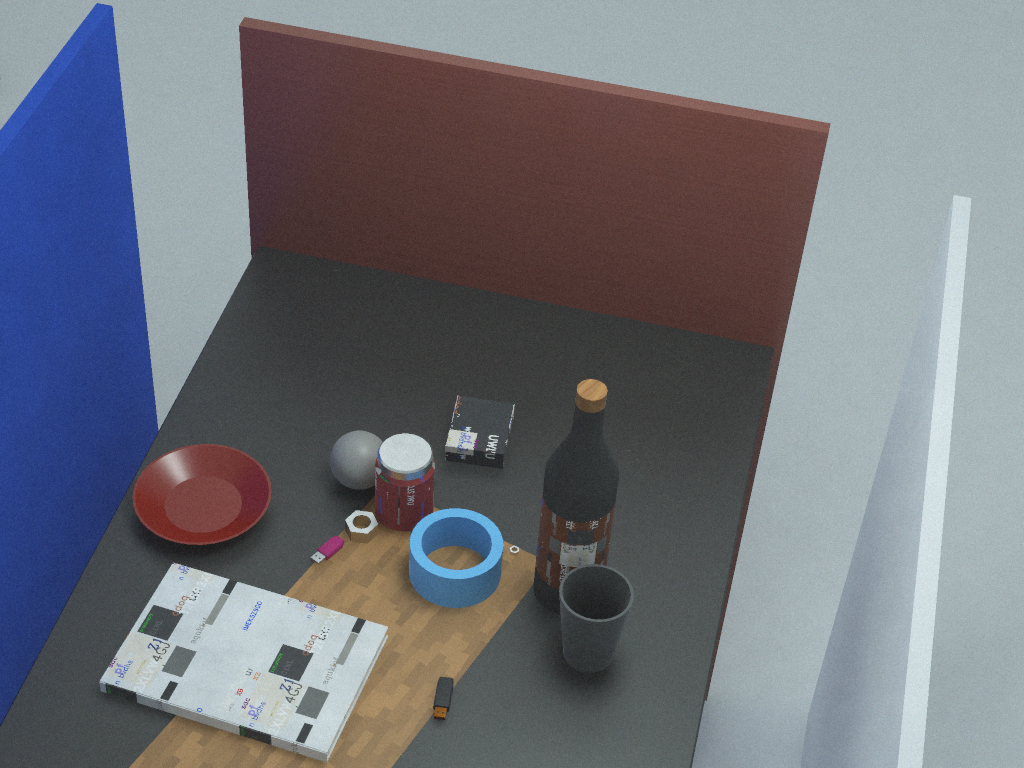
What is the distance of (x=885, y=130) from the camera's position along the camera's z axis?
3.92 metres

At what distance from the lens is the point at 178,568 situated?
196.8 cm

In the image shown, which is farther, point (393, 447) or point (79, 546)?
point (79, 546)

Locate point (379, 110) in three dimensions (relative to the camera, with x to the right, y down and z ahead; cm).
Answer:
(-15.9, -32.8, 219.8)

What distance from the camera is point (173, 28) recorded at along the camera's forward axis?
4049 mm

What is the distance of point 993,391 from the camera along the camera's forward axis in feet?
10.98

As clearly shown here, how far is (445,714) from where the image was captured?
1.86m

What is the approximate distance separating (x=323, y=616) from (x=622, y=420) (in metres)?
0.47

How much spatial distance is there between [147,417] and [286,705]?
896 millimetres

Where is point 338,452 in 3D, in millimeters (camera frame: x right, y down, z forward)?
(-194, 77, 2051)

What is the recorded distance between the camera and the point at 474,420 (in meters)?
2.14

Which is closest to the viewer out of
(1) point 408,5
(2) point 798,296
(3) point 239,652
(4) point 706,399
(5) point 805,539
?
(3) point 239,652

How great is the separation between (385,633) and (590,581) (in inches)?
8.79

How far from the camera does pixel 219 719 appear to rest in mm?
1831

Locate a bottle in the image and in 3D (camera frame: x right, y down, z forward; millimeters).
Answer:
(576, 498), at (65, 115, 1844)

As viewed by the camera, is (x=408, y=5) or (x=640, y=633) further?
(x=408, y=5)

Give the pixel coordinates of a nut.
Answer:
(358, 521)

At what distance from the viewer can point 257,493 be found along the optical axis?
2.06 metres

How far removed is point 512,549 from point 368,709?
0.27 meters
